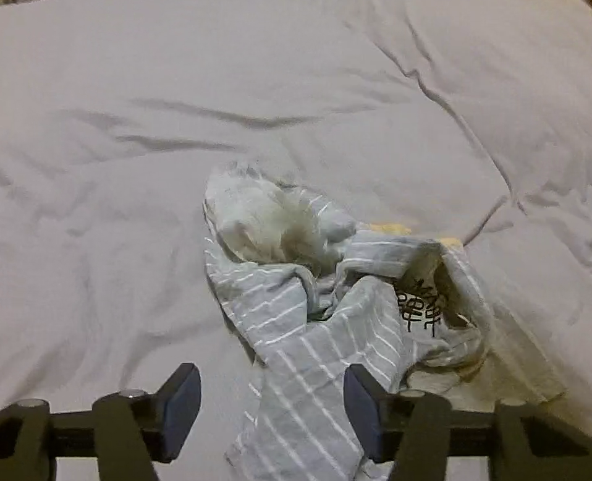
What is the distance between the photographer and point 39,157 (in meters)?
0.530

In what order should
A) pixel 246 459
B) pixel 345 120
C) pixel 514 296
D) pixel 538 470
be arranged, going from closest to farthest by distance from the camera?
pixel 538 470 → pixel 246 459 → pixel 514 296 → pixel 345 120

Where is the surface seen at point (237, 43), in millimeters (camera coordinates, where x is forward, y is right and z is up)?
(753, -99, 345)

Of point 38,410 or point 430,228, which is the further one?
point 430,228

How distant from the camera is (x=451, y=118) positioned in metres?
0.695

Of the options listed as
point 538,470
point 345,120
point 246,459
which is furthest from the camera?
point 345,120

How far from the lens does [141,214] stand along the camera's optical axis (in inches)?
19.73

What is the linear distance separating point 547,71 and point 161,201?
74.7cm

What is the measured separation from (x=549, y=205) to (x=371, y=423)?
62.8 cm

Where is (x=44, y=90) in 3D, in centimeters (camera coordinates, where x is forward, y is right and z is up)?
(61.0, -38.2, 23.7)

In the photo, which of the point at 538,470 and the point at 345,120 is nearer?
the point at 538,470

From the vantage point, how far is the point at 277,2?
894mm

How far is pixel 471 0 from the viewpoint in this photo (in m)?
0.904

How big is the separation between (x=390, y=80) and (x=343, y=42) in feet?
0.425

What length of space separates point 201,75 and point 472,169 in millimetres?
427

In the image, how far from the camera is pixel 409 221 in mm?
545

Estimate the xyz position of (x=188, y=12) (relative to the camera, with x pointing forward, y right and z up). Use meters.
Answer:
(0.822, -0.208, 0.454)

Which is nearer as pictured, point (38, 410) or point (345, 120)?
point (38, 410)

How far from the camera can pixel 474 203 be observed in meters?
0.576

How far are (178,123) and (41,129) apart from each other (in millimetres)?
195

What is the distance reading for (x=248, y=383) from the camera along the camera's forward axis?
1.300ft

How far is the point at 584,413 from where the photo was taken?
0.395m

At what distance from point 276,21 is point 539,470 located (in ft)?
2.945
